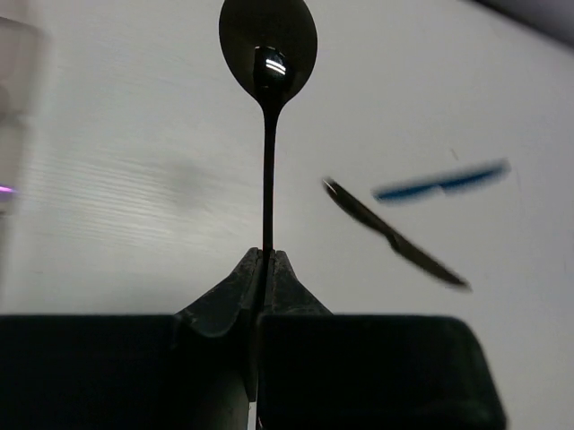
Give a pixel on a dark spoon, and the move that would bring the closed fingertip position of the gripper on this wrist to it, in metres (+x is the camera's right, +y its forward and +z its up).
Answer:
[268, 40], offset (0.001, -0.020, 0.083)

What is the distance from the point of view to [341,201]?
1.174 ft

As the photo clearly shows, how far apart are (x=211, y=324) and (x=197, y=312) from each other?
0.01 meters

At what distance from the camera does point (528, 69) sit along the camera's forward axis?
48.2 cm

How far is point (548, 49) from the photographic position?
501mm

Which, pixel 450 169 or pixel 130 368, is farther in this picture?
pixel 450 169

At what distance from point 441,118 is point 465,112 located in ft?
0.13

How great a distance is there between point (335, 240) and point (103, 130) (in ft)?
0.76

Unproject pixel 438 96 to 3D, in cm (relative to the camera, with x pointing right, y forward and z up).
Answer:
(18.9, 41.9, 14.7)

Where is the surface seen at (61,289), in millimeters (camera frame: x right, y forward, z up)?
(-168, 267, -55)

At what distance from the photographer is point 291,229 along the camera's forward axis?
1.104 ft

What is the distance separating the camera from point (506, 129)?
0.45 m

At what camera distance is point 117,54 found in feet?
0.99

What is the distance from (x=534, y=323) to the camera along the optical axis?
431 mm

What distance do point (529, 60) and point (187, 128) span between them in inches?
18.99

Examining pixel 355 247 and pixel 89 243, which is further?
pixel 355 247

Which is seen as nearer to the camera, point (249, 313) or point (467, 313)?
point (249, 313)

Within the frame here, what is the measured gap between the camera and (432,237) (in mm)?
393
